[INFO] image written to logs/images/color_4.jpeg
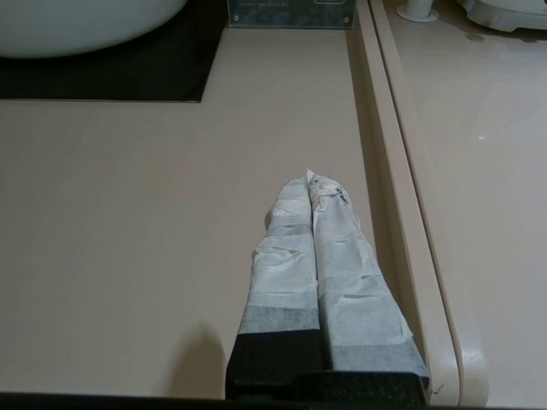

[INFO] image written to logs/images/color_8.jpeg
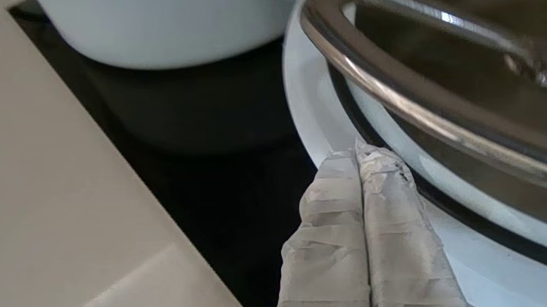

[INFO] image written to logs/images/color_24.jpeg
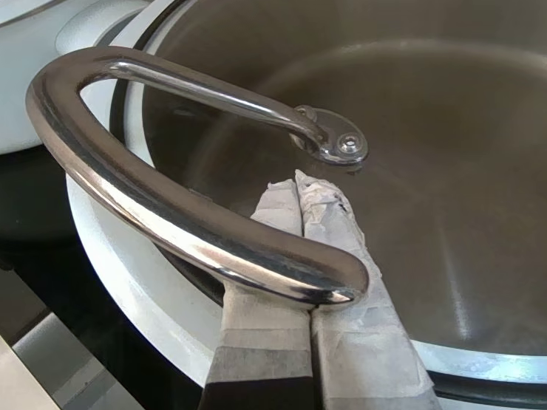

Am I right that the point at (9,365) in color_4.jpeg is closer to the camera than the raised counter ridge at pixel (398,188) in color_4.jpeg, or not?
yes
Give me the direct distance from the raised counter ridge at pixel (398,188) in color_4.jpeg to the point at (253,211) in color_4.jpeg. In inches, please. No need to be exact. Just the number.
4
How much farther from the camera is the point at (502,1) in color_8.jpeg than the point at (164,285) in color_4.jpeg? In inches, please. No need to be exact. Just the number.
4
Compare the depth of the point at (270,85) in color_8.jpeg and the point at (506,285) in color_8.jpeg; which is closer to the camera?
point at (506,285) in color_8.jpeg
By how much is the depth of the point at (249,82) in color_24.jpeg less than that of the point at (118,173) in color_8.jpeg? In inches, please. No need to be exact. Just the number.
2
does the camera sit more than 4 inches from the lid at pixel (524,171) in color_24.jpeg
yes
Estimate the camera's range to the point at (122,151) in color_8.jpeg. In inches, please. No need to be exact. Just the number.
15
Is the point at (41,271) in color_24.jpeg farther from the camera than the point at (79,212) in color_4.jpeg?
yes
